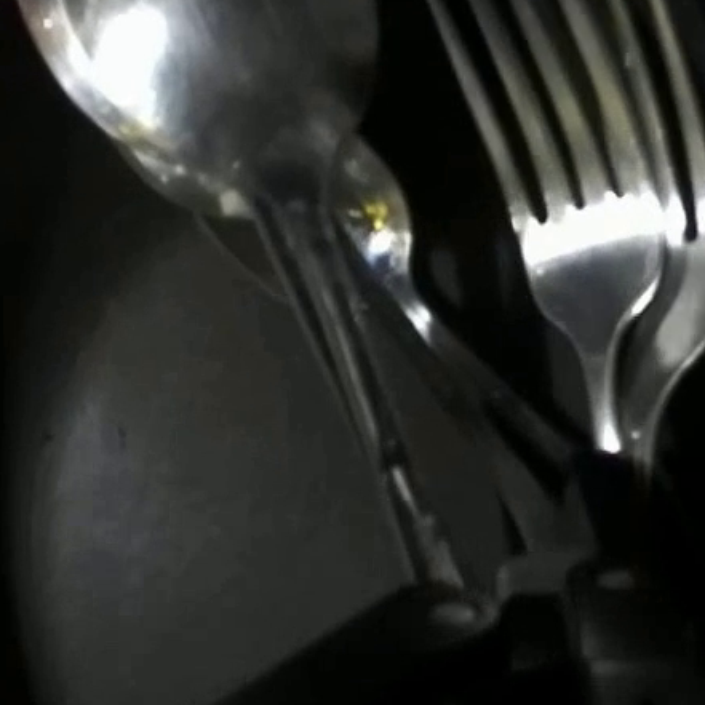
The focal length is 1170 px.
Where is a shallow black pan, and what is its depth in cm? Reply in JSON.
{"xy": [37, 523], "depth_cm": 19.8}
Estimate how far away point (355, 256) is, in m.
0.173
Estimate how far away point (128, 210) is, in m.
0.194
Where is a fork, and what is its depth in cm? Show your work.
Position in the image: (592, 223)
Edges: (503, 192), (643, 141)
Size in the image = √((643 - 503)² + (192 - 141)²) = 149 px
Real size ≈ 2.2 cm
Depth = focal length × real size / size in the image = 1170 × 2.2 / 149 = 17.3 cm
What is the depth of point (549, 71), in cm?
17.5
